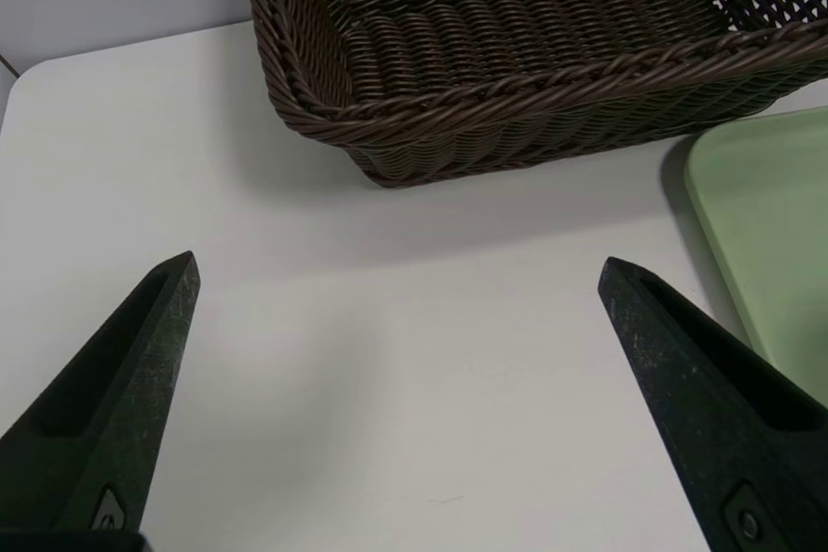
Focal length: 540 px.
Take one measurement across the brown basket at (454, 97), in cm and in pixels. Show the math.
Actual span ~ 25.1 cm
Edges: (267, 84), (804, 84)
Apparent span = 804 - 267 = 537 px
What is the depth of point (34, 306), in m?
0.324
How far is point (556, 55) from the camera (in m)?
0.327
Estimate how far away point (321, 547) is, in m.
0.247
